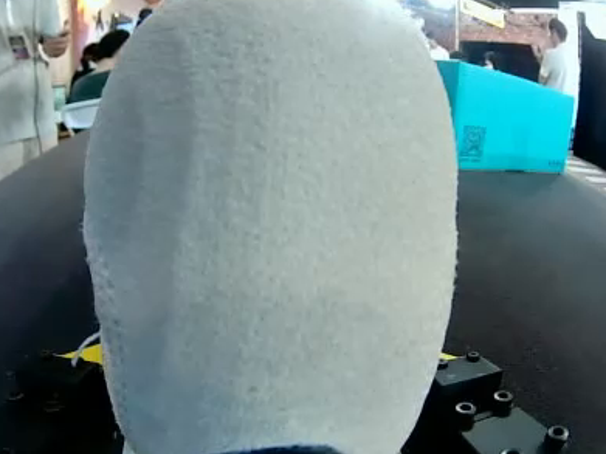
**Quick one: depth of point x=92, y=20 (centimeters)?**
318 cm

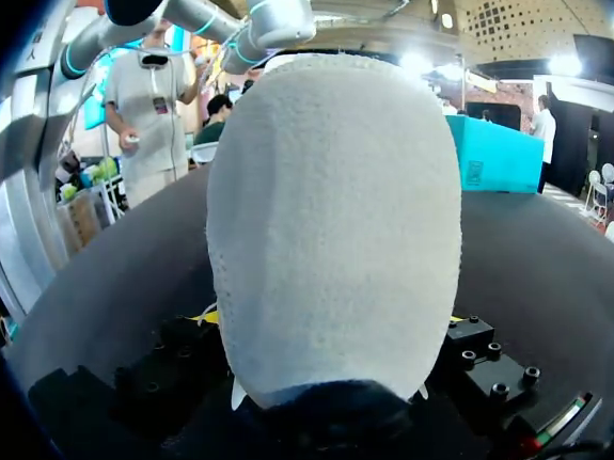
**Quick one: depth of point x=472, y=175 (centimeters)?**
32 cm

